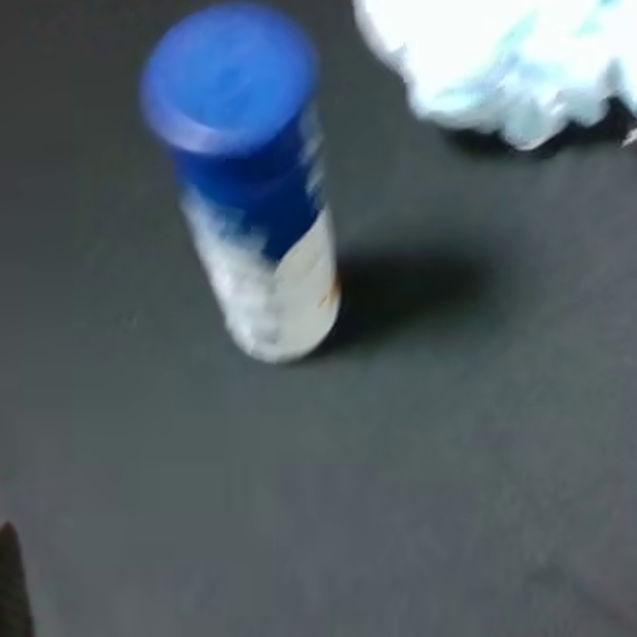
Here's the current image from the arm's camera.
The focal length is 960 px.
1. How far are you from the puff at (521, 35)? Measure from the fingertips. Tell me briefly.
Around 0.334 meters to the puff at (521, 35).
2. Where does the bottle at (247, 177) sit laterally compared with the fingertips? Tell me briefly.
0.045 meters left to line up with the bottle at (247, 177).
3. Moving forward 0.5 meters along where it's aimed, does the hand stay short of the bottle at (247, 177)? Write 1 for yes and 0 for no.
0
